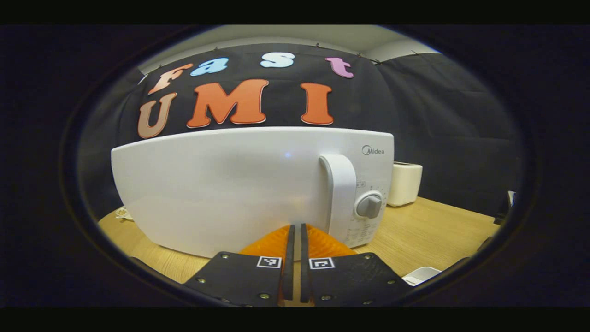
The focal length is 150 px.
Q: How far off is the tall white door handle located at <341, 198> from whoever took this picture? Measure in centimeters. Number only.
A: 12.7
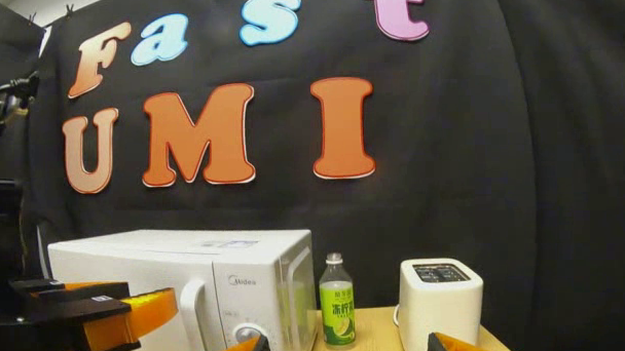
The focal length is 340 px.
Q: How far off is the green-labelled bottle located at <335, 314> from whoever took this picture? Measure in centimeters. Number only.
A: 52.1
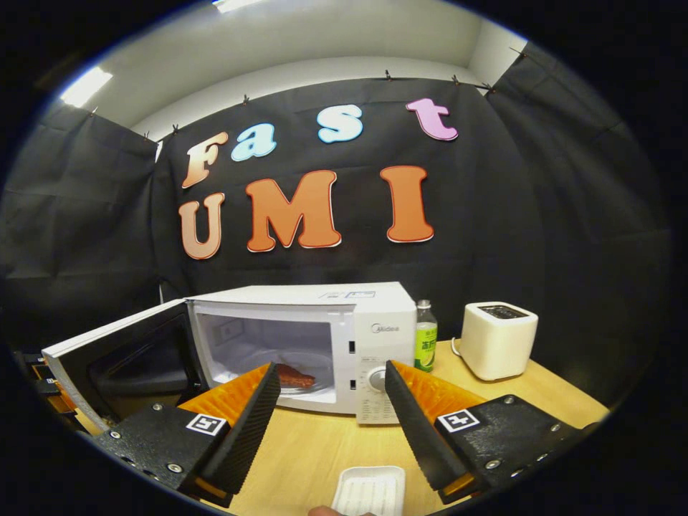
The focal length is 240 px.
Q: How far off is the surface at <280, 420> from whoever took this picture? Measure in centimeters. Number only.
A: 29.7
